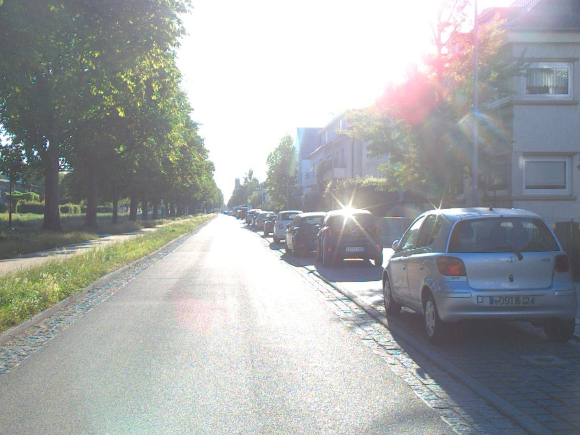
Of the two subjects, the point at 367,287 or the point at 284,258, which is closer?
the point at 367,287

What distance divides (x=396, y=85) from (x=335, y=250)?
8.59 meters

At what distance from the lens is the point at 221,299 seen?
1182 centimetres

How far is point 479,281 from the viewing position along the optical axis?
8.14 metres

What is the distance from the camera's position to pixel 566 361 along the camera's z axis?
7394mm

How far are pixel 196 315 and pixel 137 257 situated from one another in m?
11.9

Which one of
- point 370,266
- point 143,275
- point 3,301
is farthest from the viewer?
point 370,266

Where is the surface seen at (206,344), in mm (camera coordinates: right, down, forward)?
(-932, 1341, 7915)

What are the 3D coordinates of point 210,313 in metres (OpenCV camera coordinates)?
(-1.15, 1.32, 10.36)

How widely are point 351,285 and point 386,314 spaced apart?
380 centimetres

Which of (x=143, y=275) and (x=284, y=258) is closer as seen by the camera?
(x=143, y=275)

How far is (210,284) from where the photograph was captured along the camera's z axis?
14.1 m

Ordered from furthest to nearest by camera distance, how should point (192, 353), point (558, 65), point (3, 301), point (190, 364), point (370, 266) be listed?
point (558, 65) > point (370, 266) > point (3, 301) > point (192, 353) > point (190, 364)

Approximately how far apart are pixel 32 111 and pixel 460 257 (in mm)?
27660

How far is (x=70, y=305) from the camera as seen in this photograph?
1128 centimetres

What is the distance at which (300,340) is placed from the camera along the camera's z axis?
27.9 ft

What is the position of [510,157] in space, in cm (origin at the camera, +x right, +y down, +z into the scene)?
(749, -195, 2492)

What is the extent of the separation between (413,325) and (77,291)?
596cm

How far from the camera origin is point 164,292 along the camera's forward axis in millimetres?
12804

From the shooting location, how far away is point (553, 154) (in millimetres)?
24978

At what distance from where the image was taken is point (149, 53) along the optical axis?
2147 cm

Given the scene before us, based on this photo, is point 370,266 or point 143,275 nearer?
point 143,275

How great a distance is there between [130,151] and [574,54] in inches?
1073
